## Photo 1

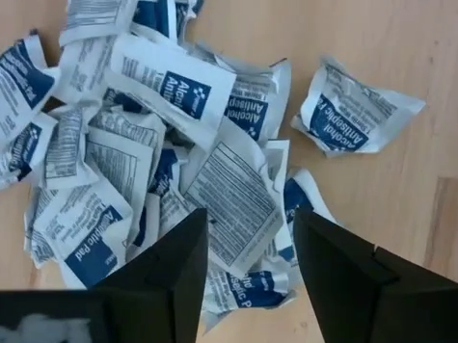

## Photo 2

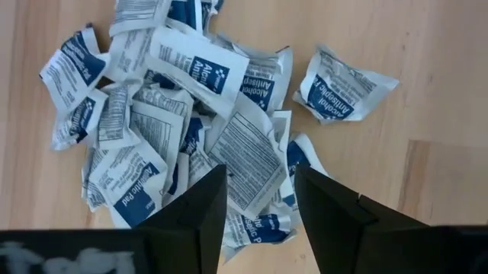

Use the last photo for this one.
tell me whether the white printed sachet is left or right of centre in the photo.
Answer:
right
